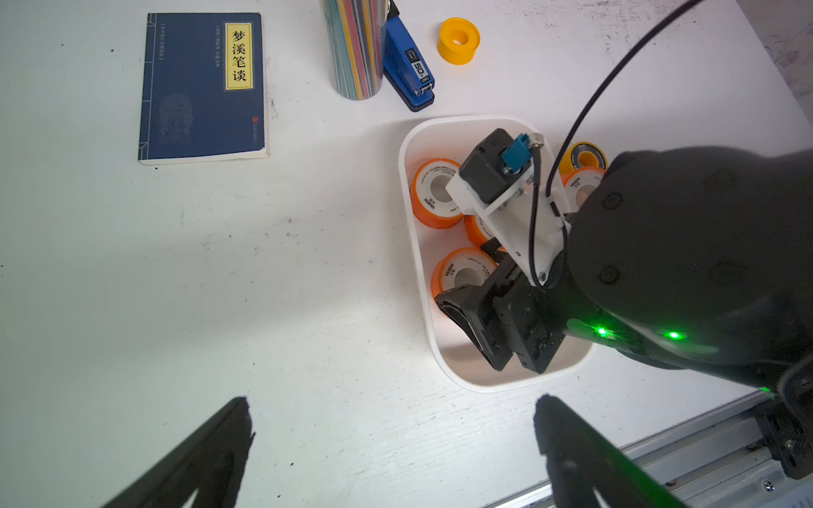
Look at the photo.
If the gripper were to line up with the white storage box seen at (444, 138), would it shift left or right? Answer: Right.
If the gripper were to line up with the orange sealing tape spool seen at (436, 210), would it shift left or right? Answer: Right.
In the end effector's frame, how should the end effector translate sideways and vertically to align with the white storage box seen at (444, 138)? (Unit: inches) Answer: Go 1.8 in right and 2.0 in up.
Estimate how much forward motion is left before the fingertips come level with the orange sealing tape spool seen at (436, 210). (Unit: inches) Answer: Still 9.0 in.
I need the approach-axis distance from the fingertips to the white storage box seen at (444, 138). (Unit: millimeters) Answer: 261 mm forward.
